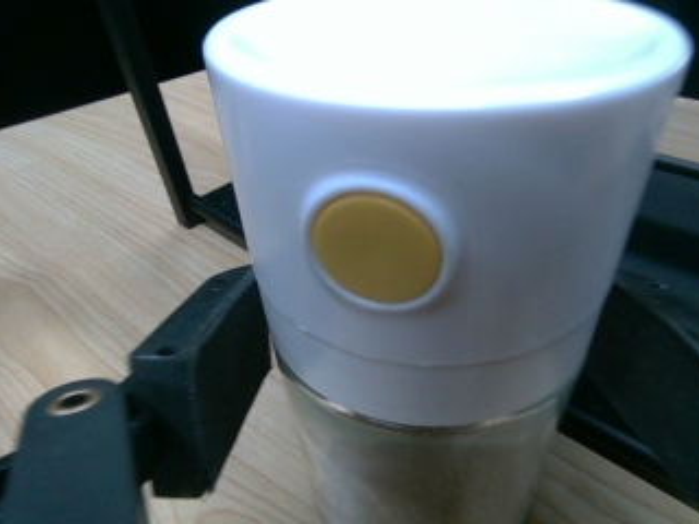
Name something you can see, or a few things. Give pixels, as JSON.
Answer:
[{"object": "round yellow button", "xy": [376, 247]}]

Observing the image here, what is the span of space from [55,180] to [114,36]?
15.0 cm

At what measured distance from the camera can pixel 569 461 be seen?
14.5 centimetres

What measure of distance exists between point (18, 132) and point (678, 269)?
1.477 ft

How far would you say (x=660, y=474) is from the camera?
13.1 centimetres

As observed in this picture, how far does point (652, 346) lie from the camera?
0.229 ft

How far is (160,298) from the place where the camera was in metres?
0.220

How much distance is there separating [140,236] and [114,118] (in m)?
0.187

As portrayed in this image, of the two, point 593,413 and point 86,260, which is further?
point 86,260

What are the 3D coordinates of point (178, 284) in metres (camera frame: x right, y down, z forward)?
(-0.079, 0.011, 0.227)

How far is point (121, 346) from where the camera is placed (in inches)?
7.79

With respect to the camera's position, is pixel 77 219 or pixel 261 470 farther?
pixel 77 219

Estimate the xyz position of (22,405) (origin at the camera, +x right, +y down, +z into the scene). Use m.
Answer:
(-0.116, 0.051, 0.178)

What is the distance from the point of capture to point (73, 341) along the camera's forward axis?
0.202m

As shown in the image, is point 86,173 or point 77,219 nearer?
point 77,219

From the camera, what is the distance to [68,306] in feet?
0.718

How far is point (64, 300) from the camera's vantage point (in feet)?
0.731

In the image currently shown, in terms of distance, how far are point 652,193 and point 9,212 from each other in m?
0.360
